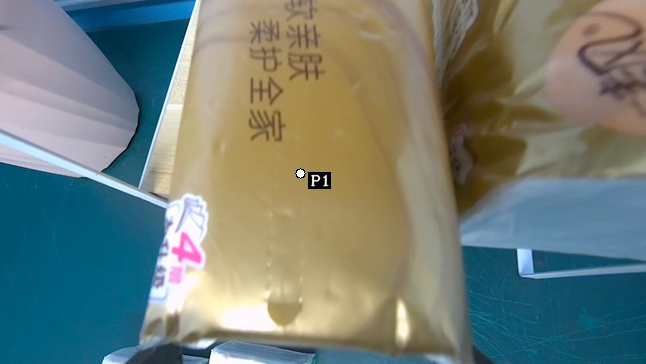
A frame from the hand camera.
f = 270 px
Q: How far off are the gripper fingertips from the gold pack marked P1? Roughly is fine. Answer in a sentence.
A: The gold pack marked P1 lies roughly 0.06 metres from the fingertips.
